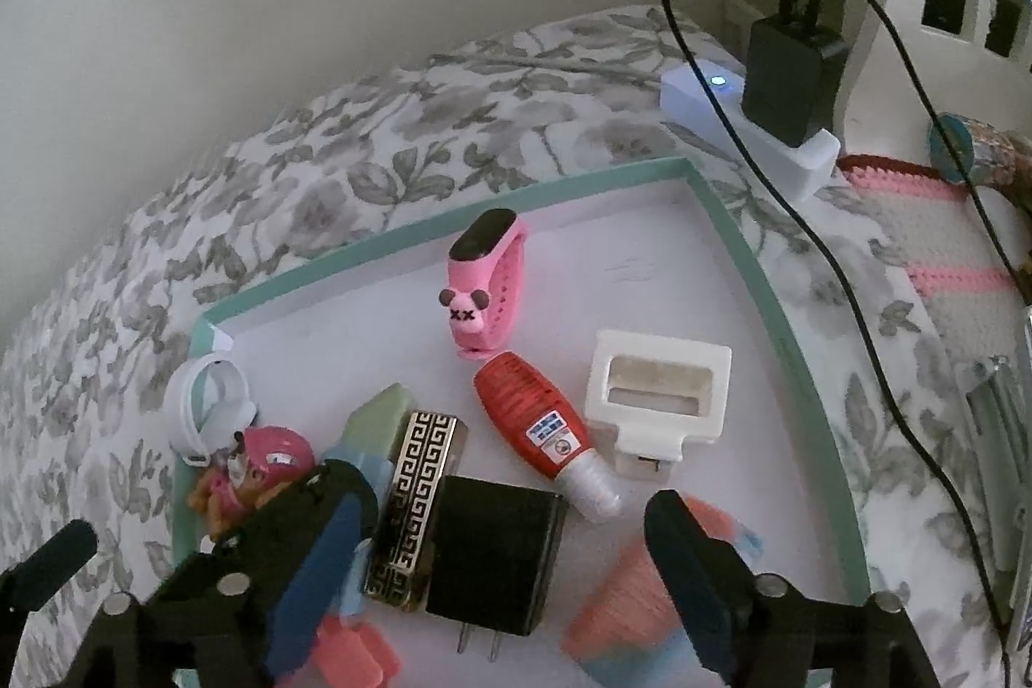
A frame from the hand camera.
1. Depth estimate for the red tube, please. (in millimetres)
about 167 millimeters
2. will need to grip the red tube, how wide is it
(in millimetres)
about 26 millimeters
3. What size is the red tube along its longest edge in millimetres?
about 76 millimeters
